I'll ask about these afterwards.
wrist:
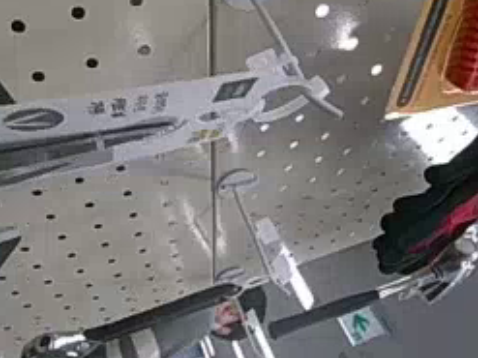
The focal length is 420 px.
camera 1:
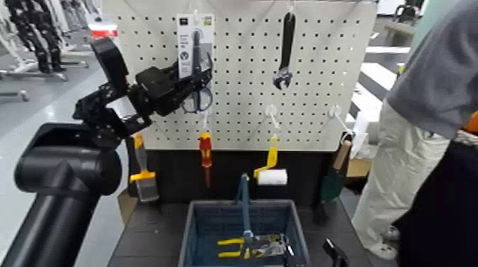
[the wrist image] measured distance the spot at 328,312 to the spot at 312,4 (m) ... 0.353
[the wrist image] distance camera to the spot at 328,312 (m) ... 0.488
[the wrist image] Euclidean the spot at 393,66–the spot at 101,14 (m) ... 0.219
